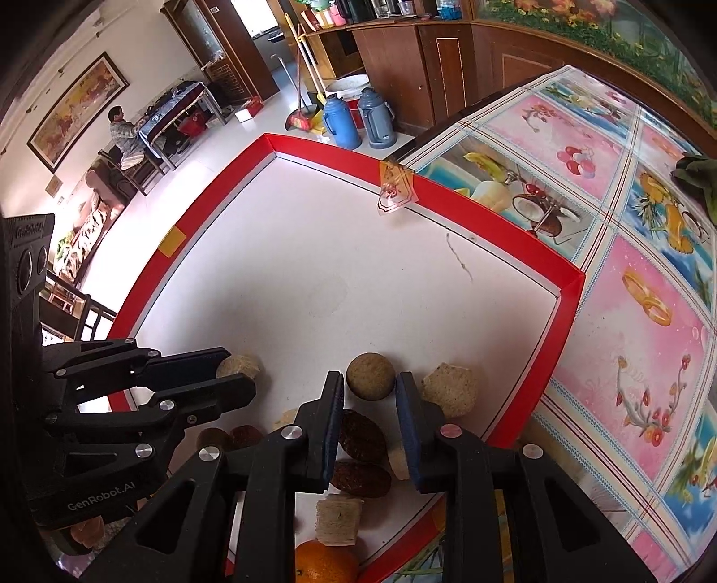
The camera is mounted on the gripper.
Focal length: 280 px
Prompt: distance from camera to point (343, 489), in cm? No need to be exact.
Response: Around 11 centimetres.

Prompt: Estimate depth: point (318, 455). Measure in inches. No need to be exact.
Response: Roughly 3 inches from the viewpoint.

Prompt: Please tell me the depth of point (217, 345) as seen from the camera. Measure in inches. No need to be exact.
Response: It's 6 inches away.

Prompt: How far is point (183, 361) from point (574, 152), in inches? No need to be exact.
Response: Roughly 13 inches in a straight line.

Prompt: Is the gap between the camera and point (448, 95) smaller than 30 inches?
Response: nope

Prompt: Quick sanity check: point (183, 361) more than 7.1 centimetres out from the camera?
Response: yep

